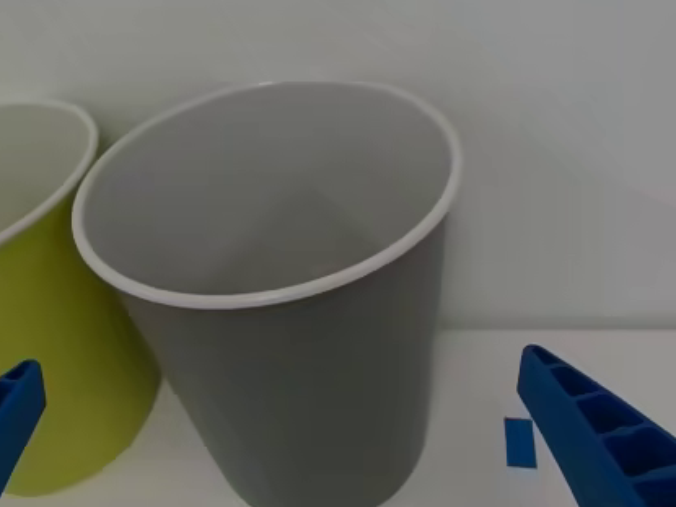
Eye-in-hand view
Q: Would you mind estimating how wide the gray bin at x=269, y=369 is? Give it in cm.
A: My estimate is 17.5 cm.
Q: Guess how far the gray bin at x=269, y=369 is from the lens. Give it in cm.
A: It's about 29.8 cm away.
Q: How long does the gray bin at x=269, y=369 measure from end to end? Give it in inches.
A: My estimate is 10.2 in.
